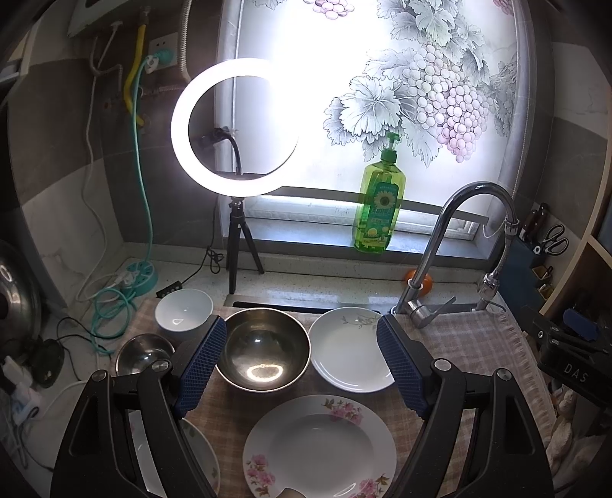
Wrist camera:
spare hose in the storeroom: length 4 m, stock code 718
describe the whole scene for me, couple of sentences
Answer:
Bowls and plates are laid out on a plaid cloth in front of a window, with a chrome faucet to the right. A lit ring light on a small tripod and a green pump bottle stand behind them. Two dark gripper fingers reach in from the bottom of the view.
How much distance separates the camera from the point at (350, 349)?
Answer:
39.6 cm.
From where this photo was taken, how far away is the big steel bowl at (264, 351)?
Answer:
34.4 cm.
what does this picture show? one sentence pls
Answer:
A robot gripper's view of a kitchen counter with bowls and plates, a faucet, and a bright ring light by a window.
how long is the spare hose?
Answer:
4 m
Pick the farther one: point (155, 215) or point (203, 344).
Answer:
Point (155, 215).
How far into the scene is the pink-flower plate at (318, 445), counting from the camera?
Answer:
24.3 cm.
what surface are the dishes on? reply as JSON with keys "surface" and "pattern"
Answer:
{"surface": "cloth", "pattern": "plaid"}
